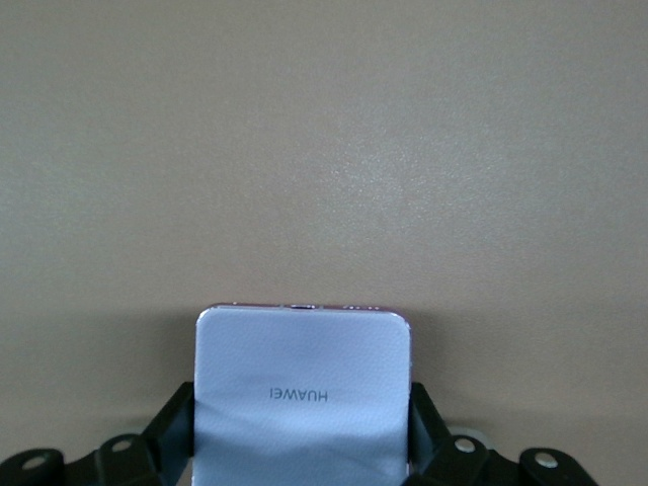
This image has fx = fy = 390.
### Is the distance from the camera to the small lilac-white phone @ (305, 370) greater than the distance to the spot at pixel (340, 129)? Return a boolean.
false

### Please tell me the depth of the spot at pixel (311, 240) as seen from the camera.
14.8 cm

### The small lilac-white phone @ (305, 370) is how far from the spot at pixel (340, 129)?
8.8 cm

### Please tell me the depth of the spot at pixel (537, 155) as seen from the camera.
14.6 cm

